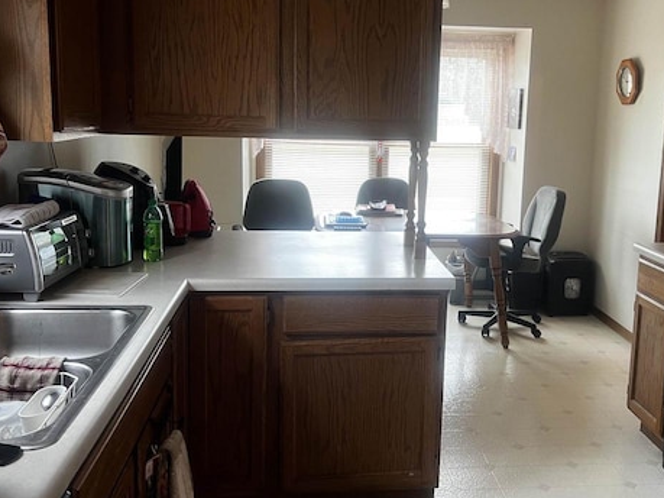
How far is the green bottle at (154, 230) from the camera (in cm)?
238.7
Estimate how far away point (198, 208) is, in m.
2.820
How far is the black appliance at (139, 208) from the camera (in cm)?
254.1
